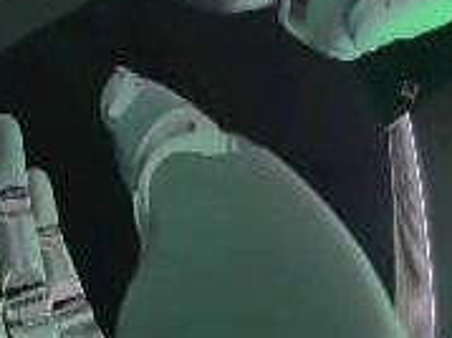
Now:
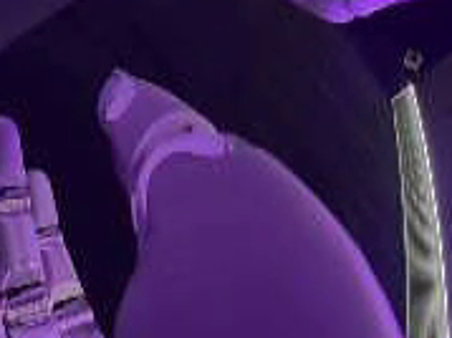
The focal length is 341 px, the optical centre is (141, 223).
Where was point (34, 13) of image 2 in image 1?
[37, 17]
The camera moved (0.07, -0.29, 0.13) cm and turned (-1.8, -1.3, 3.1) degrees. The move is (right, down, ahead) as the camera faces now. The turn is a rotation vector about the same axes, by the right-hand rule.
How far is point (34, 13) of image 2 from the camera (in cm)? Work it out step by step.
In image 1: (37, 17)
Lens distortion: too large to triangulate
Depth ~ 35.7 cm
